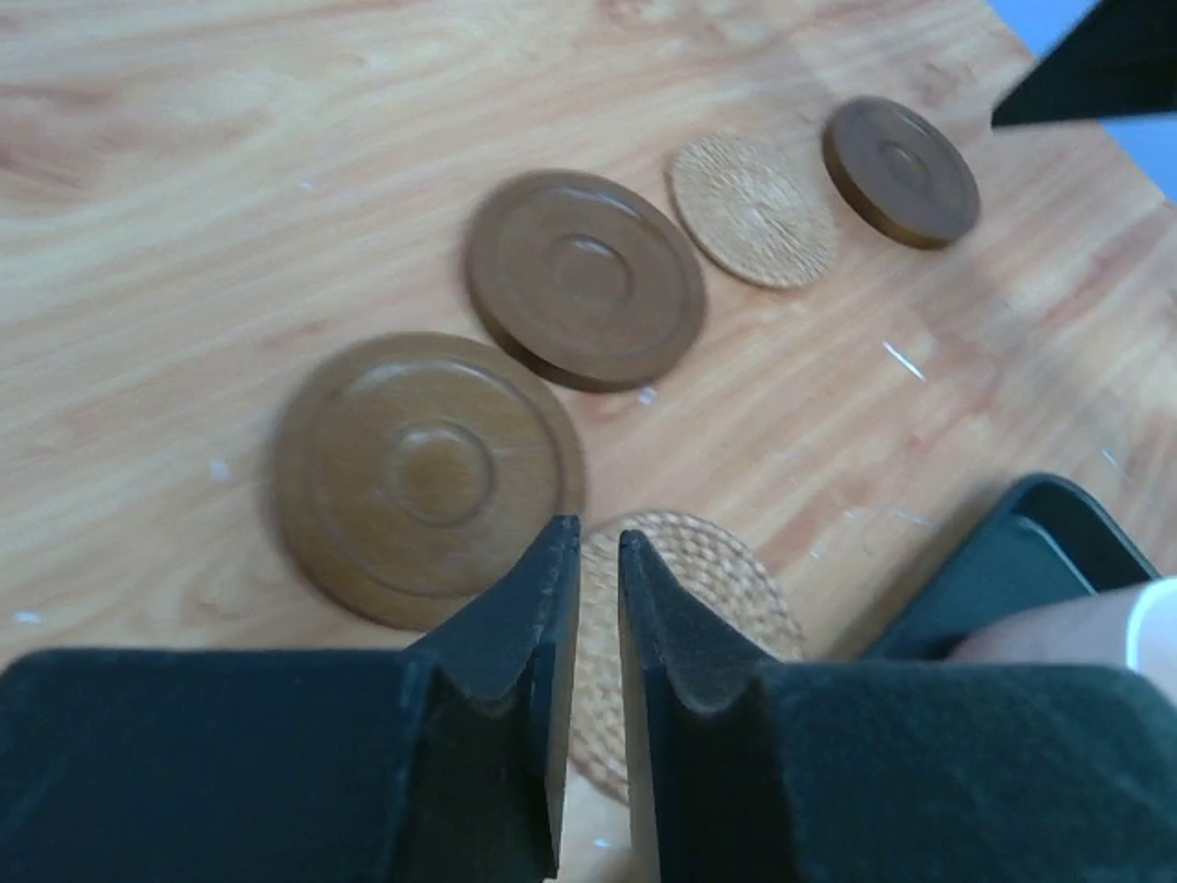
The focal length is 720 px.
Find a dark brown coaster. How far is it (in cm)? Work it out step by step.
Position in the image: (896, 170)
Opposite edges: (837, 111), (962, 236)
Size in pixels = sqrt((962 - 837)**2 + (236 - 111)**2) = 177 px
Real size ~ 10.6 cm
Distance = focal length * real size / size in pixels = 720 * 10.6 / 177 = 43.1 cm
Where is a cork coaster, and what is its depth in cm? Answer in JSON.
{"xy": [749, 206], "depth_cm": 37.1}
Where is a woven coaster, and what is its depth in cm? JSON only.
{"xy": [718, 569], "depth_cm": 28.5}
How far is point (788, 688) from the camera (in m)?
0.038
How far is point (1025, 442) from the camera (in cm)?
38.4
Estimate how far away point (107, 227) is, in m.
0.253
